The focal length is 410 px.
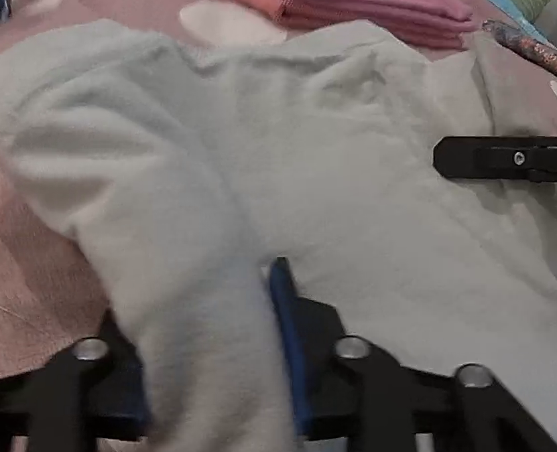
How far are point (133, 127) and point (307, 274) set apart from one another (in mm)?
69

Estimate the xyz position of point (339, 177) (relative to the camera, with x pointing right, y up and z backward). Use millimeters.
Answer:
(23, 18, -157)

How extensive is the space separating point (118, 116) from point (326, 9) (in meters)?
0.184

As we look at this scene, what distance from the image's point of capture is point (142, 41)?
0.460 feet

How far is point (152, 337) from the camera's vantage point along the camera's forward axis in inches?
3.29

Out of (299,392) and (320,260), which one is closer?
(299,392)

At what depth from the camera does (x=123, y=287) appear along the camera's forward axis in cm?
8.7

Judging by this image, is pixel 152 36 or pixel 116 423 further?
pixel 152 36

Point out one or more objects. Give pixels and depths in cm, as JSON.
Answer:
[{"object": "light grey garment", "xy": [362, 148], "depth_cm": 16.8}]

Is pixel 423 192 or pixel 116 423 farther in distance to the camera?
pixel 423 192

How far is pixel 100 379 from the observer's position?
0.075 metres

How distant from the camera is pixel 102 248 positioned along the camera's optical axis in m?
0.092

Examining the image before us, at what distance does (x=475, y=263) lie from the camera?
0.503ft

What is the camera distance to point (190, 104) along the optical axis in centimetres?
14.7

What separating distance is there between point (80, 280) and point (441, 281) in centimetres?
12.2

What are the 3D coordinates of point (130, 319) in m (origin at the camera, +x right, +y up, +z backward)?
(-0.031, -0.021, -0.085)

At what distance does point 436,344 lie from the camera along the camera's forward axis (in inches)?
4.95

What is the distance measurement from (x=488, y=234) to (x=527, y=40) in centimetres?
46.7
